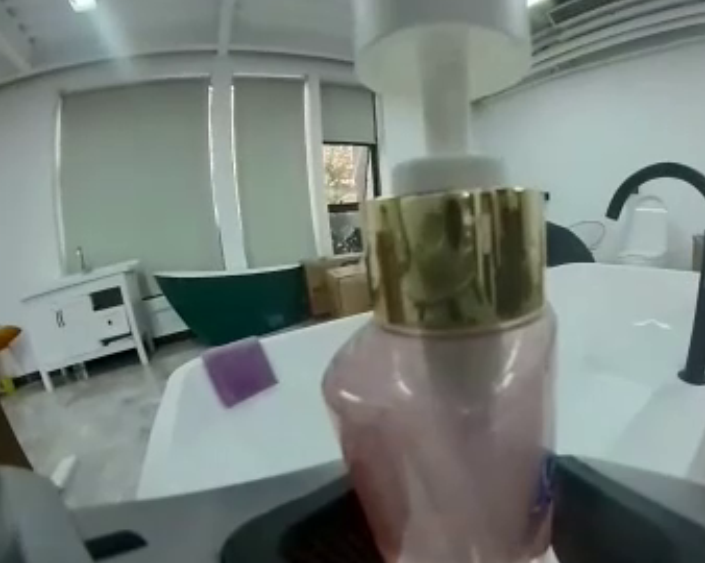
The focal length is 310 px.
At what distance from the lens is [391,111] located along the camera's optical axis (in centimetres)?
379.2

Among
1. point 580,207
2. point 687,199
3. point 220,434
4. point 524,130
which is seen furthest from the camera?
point 524,130

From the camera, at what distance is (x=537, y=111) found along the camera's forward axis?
10.272 ft

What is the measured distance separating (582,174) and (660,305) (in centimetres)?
270.5

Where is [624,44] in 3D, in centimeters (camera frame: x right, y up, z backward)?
(235.6, 248.2, -192.0)

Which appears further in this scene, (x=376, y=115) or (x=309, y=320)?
(x=376, y=115)

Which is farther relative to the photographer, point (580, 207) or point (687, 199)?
point (580, 207)

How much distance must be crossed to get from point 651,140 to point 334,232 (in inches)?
140.81

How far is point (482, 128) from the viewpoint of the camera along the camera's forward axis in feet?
13.146

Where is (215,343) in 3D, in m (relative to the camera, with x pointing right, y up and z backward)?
(-1.211, -0.510, -2.853)

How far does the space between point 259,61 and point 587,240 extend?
12.931 ft

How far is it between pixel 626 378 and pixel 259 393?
1188 mm

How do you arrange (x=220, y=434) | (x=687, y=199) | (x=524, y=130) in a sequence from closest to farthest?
(x=220, y=434), (x=687, y=199), (x=524, y=130)

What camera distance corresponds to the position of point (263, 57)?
3200mm

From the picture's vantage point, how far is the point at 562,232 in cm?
215.1

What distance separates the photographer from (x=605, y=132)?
7.783ft

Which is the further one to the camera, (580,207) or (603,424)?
(580,207)

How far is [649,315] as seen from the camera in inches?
31.12

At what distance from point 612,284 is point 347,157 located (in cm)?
347.1

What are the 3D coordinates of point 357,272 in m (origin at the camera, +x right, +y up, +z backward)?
(0.038, 0.075, -2.575)

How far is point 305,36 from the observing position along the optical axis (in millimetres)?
3046

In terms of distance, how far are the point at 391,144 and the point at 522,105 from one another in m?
1.739

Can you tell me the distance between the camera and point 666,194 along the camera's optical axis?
1.891 meters
